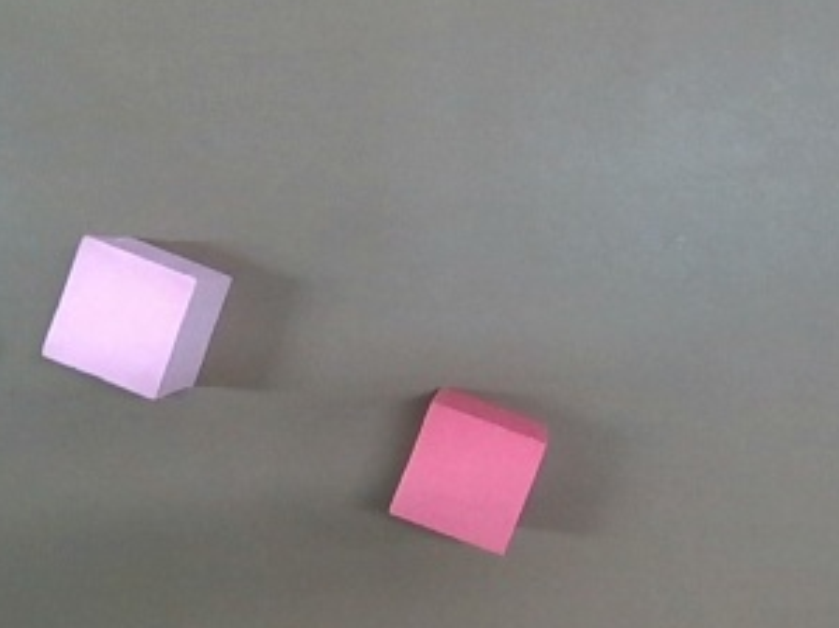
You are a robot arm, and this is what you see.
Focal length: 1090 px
Jaw opening for the pale pink block near (x=136, y=315)? Round it.
7 cm
depth of the pale pink block near (x=136, y=315)
Round it.
52 cm
